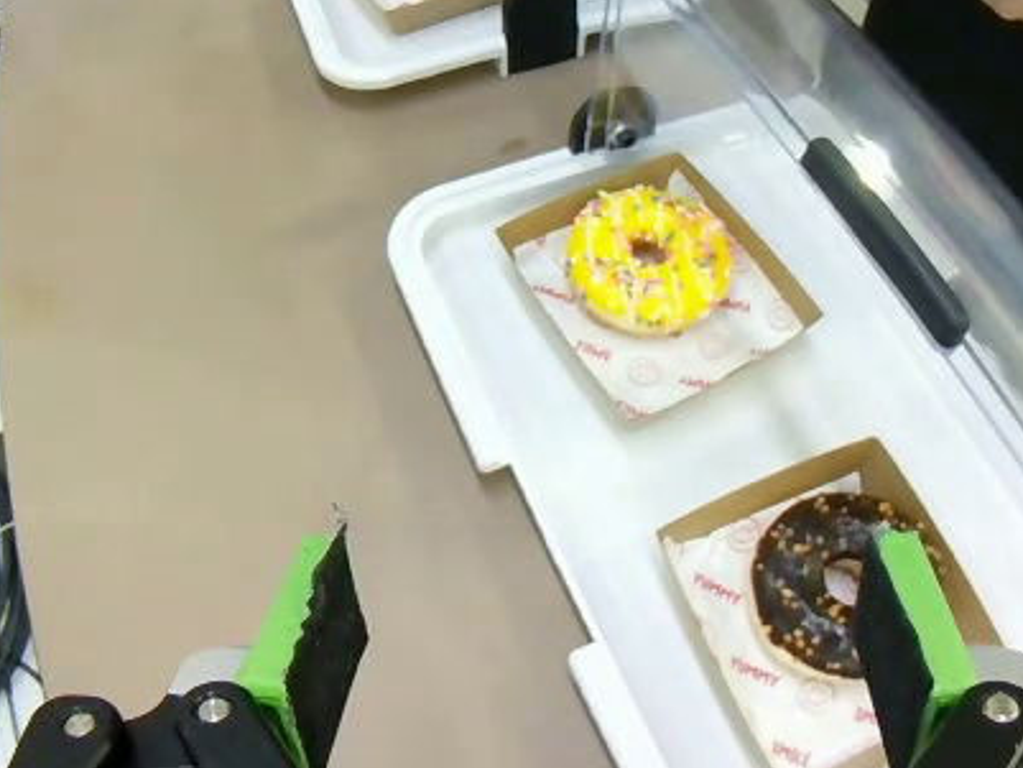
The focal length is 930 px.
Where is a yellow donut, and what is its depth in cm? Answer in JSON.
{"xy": [646, 251], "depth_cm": 51.2}
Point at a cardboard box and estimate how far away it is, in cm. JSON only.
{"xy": [861, 457], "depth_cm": 44.5}
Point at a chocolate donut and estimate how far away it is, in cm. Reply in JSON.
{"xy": [822, 531], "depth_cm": 42.2}
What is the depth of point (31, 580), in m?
0.410
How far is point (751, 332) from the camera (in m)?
0.513
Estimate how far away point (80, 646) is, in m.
0.394
